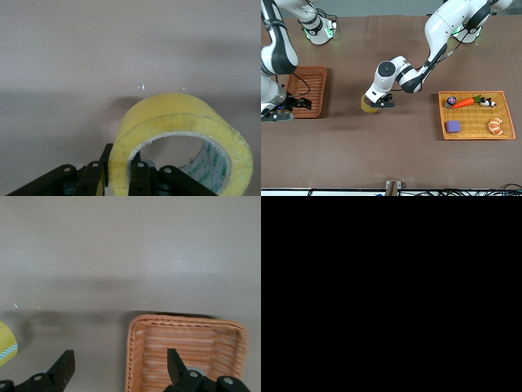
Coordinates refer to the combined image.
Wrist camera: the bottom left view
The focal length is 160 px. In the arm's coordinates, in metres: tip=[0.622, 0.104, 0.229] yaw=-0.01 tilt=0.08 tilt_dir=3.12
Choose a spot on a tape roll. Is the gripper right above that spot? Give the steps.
Tape roll: at (6, 347)
Spot straight below the gripper: (133, 308)
Offset right in the picture ≈ -0.230 m
Offset up in the picture ≈ -0.050 m
Picture right, in the arm's axes = (cos(yaw), sin(yaw)) = (cos(-0.01), sin(-0.01)) = (1.000, -0.010)
Picture up, in the arm's axes = (-sin(yaw), cos(yaw)) = (0.010, 1.000)
Move = offset right × picture right + offset up × picture up = -0.230 × (1.000, -0.010) + (-0.050) × (0.010, 1.000) = (-0.231, -0.048) m
New position = tip + move = (0.622, 0.104) + (-0.231, -0.048) = (0.391, 0.056) m
Length of the move = √((-0.231)² + (-0.048)²) = 0.236 m
Lined up (within 0.02 m)? 0.236 ≥ 0.02, so no
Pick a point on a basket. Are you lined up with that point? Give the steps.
Basket: at (186, 350)
Spot straight below the gripper: (133, 308)
Offset right in the picture ≈ 0.130 m
Offset up in the picture ≈ -0.107 m
Picture right, in the arm's axes = (cos(yaw), sin(yaw)) = (cos(-0.01), sin(-0.01)) = (1.000, -0.010)
Picture up, in the arm's axes = (-sin(yaw), cos(yaw)) = (0.010, 1.000)
Move = offset right × picture right + offset up × picture up = 0.130 × (1.000, -0.010) + (-0.107) × (0.010, 1.000) = (0.129, -0.108) m
New position = tip + move = (0.622, 0.104) + (0.129, -0.108) = (0.751, -0.004) m
Length of the move = √(0.129² + (-0.108)²) = 0.168 m
Lined up (within 0.02 m)? 0.168 ≥ 0.02, so no
